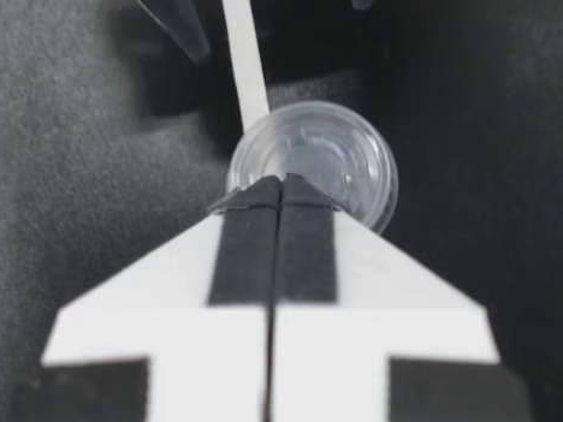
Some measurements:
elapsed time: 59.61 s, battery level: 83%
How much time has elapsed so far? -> The elapsed time is 59.61 seconds.
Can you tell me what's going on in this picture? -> A black and white gripper with its fingers together points at a small clear round container on a dark surface, with a thin pale strip extending behind it.
What is the true 3D distance from pixel [487, 308] to pixel [52, 97]? Roughly is fine. -> 0.16 m.
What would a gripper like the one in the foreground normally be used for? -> It is normally used for grasping and moving objects.
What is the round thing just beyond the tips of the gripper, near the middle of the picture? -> It looks like a small, clear plastic cup or dish.
What's the camera depth reading for pixel [452, 172]? Roughly is fine. -> 0.23 m.
The strip at [241, 41] is how far from the camera? Roughly is fine. -> 0.25 m.
